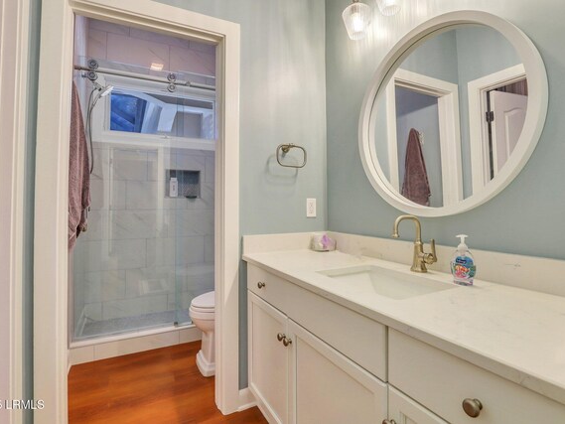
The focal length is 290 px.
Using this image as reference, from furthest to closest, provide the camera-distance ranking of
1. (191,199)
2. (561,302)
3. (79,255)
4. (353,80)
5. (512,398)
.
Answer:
(191,199)
(79,255)
(353,80)
(561,302)
(512,398)

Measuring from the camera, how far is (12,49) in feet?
3.34

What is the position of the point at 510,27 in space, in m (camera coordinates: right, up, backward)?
(0.72, 0.58, -0.91)

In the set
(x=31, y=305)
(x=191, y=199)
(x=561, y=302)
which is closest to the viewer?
(x=561, y=302)

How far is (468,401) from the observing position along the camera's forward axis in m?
0.52

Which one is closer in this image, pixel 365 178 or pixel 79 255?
pixel 365 178

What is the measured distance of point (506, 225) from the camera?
3.10 ft

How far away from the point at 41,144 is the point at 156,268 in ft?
5.11

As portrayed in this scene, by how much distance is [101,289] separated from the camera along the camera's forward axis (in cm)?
231

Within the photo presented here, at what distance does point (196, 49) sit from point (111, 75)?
0.84 m

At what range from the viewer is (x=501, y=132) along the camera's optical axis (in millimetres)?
959

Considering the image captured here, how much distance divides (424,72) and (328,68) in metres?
0.70

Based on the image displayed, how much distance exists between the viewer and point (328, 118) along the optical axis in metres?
1.78

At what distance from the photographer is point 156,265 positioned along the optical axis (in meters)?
2.51

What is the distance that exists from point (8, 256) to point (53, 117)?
22.4 inches

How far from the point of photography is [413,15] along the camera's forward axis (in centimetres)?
124

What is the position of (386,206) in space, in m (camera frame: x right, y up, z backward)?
(0.50, 0.03, -1.38)

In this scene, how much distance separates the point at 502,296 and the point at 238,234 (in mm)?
1123

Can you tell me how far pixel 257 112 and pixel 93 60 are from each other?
5.33ft

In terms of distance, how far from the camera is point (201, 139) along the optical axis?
269 cm

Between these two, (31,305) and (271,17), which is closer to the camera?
(31,305)

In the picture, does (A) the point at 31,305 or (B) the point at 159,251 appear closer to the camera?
(A) the point at 31,305

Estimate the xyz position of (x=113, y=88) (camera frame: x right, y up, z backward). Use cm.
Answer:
(-141, 103, -239)
